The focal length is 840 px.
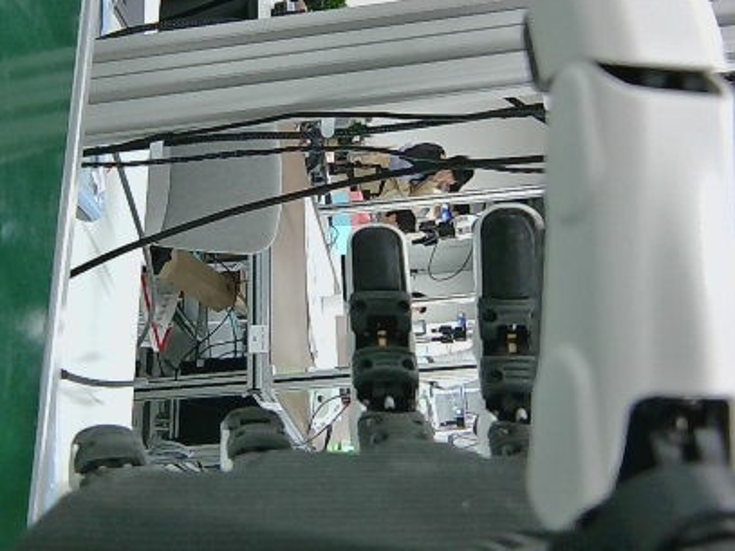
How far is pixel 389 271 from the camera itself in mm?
252

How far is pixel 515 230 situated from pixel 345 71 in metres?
0.268

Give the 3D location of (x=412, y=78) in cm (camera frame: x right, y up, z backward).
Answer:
(2.6, 11.2, -47.6)

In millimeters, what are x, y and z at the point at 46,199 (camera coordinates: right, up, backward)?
(-112, 26, -285)

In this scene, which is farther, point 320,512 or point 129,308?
point 129,308

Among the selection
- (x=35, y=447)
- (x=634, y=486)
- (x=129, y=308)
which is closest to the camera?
(x=634, y=486)

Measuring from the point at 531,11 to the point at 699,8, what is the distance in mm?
17

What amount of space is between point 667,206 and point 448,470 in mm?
40

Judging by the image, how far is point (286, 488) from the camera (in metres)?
0.091

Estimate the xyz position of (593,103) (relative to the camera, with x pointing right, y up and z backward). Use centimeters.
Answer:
(2.1, 1.6, -8.0)

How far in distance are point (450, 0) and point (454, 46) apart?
0.033m

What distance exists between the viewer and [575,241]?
77mm

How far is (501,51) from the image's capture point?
0.476 metres

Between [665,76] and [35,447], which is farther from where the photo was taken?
[35,447]

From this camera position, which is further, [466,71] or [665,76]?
[466,71]

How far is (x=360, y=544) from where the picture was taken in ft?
0.258

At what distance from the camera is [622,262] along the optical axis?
74 millimetres

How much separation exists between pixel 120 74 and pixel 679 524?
480 mm

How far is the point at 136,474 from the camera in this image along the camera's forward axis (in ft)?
0.312

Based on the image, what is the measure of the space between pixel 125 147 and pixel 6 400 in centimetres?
29.5

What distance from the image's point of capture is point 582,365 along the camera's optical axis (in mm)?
74

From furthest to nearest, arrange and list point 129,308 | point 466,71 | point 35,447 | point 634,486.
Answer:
point 129,308, point 466,71, point 35,447, point 634,486

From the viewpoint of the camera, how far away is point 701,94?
0.079 metres
